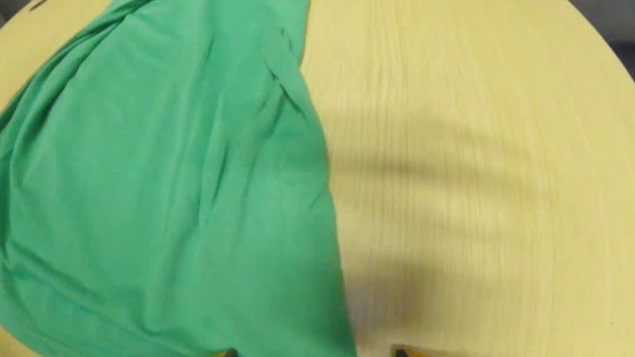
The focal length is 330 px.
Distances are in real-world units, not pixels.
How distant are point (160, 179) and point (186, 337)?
0.314 feet

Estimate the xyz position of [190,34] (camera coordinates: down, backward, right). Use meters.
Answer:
(-0.136, -0.226, -0.101)

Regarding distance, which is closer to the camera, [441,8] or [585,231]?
[585,231]

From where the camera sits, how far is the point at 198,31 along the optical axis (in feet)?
0.74

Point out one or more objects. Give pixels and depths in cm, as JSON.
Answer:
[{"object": "table", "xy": [507, 152], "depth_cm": 17.5}, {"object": "shirt", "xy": [153, 172], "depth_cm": 16.7}]

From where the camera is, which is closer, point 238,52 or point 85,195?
point 85,195

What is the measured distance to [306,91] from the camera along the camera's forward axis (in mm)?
193

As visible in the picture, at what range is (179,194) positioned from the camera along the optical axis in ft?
0.52

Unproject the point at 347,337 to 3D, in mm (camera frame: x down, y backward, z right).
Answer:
(80, -129, 14)

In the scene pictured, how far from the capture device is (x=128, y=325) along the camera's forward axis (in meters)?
0.13

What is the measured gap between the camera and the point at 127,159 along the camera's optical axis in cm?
17.2

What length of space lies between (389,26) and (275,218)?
0.641 ft

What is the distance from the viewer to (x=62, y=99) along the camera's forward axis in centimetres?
19.7

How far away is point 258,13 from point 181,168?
0.17 metres

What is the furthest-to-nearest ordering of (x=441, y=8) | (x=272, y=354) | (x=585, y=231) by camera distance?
(x=441, y=8)
(x=585, y=231)
(x=272, y=354)

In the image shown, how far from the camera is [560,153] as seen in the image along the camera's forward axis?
17.5cm

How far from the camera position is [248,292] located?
0.14m

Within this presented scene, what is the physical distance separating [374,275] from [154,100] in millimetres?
183
